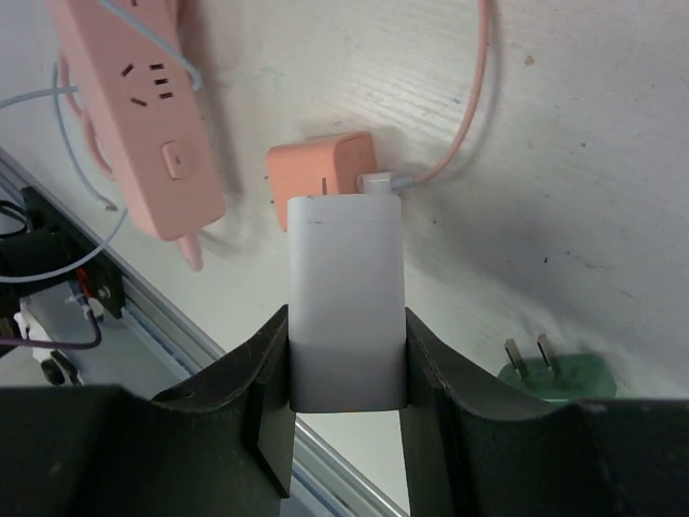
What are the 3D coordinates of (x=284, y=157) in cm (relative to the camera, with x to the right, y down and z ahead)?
(-2.9, -4.5, 17.7)

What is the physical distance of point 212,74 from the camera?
0.225 m

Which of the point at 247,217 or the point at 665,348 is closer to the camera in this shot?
the point at 665,348

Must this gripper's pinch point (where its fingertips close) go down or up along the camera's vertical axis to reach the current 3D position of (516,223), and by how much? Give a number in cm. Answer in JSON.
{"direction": "up", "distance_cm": 3.3}

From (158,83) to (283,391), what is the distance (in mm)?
164

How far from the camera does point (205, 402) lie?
69mm

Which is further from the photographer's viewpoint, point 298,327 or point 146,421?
point 298,327

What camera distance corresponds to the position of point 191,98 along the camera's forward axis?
8.25 inches

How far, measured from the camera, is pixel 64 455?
0.106 feet

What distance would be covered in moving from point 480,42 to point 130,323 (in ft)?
1.445

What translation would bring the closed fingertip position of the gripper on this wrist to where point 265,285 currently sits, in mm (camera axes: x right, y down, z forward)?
(-55, -5, 124)

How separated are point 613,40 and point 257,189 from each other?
0.582 ft

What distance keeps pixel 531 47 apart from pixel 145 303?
0.393m

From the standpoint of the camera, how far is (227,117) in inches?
9.14

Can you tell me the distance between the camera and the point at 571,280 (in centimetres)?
15.1

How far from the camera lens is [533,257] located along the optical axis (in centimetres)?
15.6

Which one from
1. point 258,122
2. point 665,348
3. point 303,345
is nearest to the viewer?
point 303,345

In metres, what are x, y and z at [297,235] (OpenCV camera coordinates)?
(-0.014, -0.007, 0.107)

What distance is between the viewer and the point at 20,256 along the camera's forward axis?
0.416 meters

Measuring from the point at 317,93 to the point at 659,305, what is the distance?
0.510 ft

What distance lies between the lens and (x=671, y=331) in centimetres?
13.7

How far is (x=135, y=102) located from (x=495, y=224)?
6.52 inches

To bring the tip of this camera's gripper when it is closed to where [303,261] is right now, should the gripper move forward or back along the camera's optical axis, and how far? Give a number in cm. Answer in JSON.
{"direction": "back", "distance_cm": 4.4}

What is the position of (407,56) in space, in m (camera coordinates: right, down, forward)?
(0.020, -0.077, 0.156)

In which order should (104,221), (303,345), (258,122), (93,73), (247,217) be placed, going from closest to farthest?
(303,345), (93,73), (258,122), (247,217), (104,221)

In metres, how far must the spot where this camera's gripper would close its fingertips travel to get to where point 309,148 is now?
0.069
